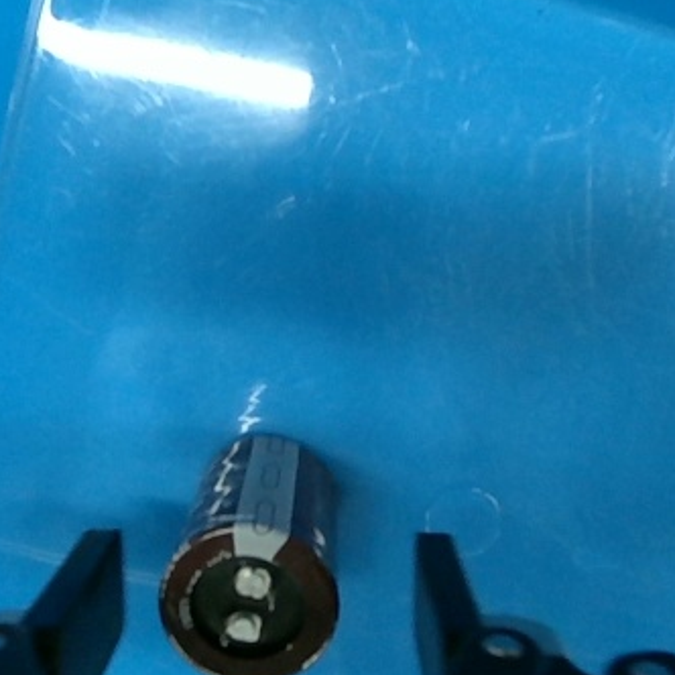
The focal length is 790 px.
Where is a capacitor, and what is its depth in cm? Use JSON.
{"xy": [251, 551], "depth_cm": 13.3}
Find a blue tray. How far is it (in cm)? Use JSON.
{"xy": [474, 214], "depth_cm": 16.0}
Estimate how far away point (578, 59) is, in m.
0.153
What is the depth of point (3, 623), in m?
0.119
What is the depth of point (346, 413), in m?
0.168
